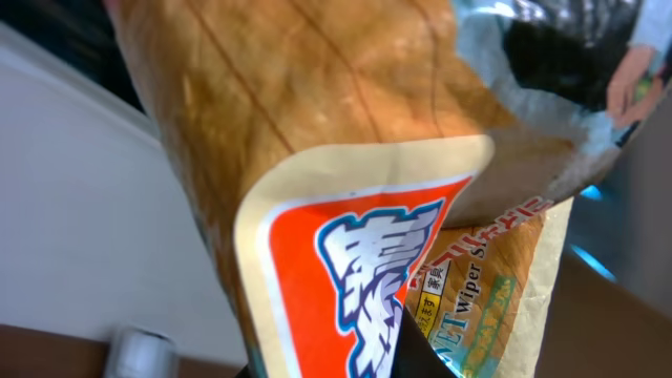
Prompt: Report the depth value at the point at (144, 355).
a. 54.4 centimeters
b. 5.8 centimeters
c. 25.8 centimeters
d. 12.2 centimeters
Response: a

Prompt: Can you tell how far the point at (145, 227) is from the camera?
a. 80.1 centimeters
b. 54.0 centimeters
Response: b

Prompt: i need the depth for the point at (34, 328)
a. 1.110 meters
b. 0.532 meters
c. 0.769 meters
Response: b

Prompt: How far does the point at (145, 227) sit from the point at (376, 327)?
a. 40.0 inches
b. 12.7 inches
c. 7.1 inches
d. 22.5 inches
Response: d

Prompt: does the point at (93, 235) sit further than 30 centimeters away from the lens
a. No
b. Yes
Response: b

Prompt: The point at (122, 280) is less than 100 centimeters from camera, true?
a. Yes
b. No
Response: a

